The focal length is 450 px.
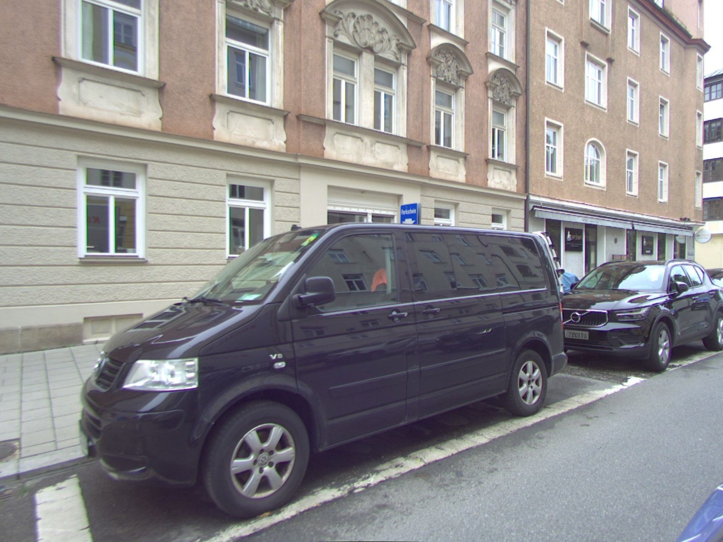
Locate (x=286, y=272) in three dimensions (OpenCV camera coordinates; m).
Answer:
(-0.53, 0.01, 3.19)

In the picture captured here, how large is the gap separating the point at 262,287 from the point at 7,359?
6020mm

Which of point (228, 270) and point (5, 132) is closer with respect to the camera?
point (228, 270)

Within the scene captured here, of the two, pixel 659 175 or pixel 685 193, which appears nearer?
pixel 659 175

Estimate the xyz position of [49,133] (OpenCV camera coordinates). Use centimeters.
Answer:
(-528, -223, 769)

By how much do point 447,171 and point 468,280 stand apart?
32.8ft

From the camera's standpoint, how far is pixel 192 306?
341 cm

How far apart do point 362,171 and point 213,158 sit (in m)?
3.76

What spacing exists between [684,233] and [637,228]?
8.01m

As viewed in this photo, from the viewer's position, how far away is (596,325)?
21.2 feet

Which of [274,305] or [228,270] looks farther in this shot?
[228,270]

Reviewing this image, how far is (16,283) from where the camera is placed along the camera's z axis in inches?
295

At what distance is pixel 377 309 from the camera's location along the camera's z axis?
3.45 meters

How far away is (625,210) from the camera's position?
20.4m

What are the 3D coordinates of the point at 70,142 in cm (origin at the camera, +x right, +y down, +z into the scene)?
(-503, -214, 786)

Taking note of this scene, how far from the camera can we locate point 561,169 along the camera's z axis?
700 inches

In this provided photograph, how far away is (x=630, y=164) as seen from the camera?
2107 cm

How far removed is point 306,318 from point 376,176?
301 inches

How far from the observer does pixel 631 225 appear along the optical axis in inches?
805

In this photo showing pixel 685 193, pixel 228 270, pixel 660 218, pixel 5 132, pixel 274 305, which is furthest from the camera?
pixel 685 193

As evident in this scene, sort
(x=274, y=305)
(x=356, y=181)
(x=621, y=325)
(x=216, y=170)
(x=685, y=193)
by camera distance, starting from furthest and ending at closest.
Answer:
(x=685, y=193)
(x=356, y=181)
(x=216, y=170)
(x=621, y=325)
(x=274, y=305)

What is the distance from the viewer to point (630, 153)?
2105 cm

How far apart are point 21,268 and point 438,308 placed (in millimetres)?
7279
